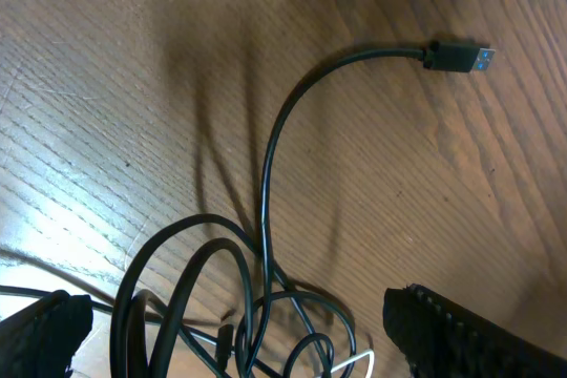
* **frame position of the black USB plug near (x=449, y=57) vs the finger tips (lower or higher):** higher
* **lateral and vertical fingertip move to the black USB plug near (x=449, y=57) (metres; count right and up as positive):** +0.119, +0.055
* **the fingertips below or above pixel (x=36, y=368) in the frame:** above
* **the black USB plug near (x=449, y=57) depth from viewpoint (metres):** 0.190
